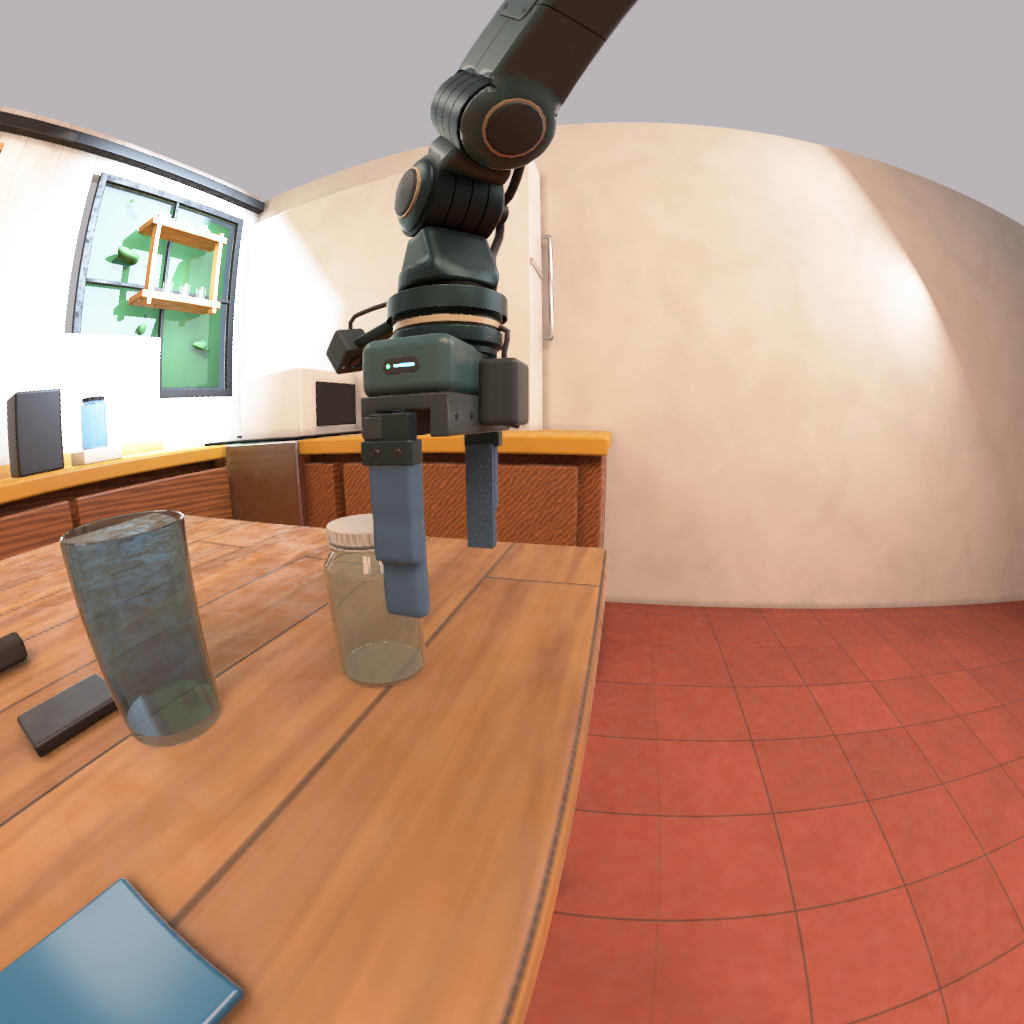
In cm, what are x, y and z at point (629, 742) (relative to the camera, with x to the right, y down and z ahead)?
(36.5, 71.7, 119.8)

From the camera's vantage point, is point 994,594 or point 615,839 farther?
point 994,594

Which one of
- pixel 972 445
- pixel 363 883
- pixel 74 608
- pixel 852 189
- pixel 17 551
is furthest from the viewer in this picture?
pixel 972 445

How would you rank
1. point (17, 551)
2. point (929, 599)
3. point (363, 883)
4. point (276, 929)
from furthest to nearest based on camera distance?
point (929, 599) → point (17, 551) → point (363, 883) → point (276, 929)

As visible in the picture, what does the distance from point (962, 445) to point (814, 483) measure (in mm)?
1145

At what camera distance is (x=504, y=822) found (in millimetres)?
167

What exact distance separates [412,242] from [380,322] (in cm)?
205.1

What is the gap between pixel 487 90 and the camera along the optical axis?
0.459ft

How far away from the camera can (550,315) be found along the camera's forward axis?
77.35 inches

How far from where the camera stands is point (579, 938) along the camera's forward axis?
1.872 feet

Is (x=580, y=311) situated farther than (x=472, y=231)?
Yes

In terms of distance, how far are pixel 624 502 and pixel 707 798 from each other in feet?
4.849

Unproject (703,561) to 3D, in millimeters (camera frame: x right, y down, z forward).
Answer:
(992, 257, 2110)

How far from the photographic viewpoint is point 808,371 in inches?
69.84

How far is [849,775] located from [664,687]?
30.25 inches

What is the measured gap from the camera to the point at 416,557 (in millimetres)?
191

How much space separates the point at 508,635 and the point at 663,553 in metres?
1.966

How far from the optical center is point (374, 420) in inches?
7.11

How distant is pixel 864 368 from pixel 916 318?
0.539 metres

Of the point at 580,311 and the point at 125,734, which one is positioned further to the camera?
the point at 580,311

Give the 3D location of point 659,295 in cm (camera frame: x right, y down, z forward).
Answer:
(72.6, -106.6, 188.9)

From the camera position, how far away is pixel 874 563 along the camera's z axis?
1.854 m

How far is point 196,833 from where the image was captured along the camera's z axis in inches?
5.05
